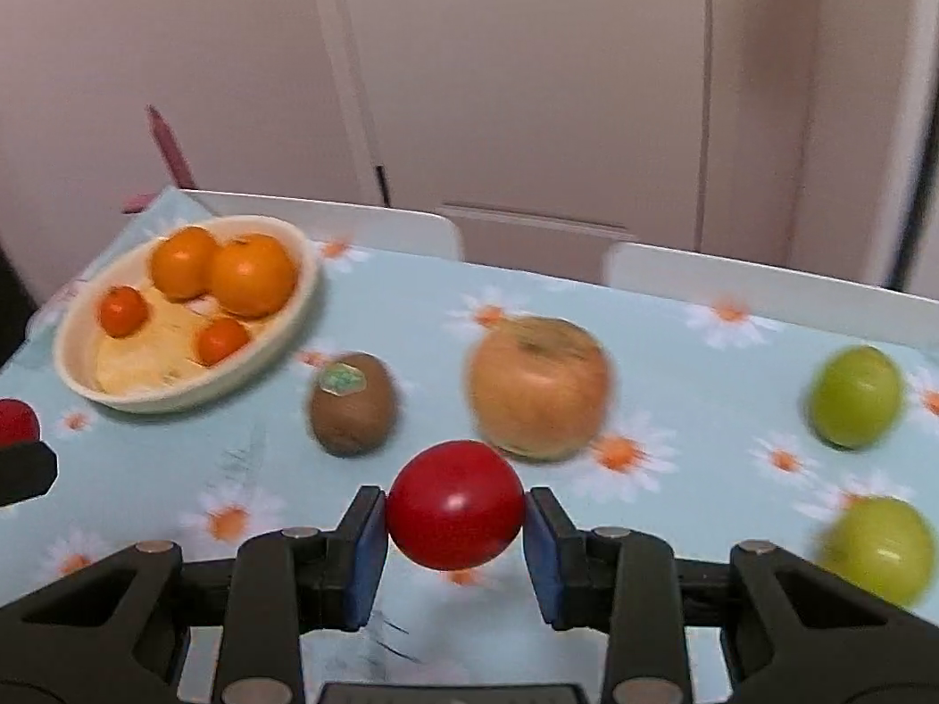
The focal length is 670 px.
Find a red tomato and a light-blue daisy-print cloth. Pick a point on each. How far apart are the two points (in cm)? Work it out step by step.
Red tomato: at (458, 499), depth ~ 13.4 cm
Light-blue daisy-print cloth: at (706, 455), depth ~ 32.9 cm
Offset in the image plane ~ 13.7 cm
Depth offset = 32.9 - 13.4 = 19.5 cm
Total distance = sqrt(offset in the image plane**2 + depth offset**2) = sqrt(13.7**2 + 19.5**2) = 23.8 cm
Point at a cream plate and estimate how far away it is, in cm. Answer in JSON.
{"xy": [76, 342], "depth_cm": 44.3}
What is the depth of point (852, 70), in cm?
53.7
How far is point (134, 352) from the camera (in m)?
0.453
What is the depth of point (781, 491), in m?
0.304
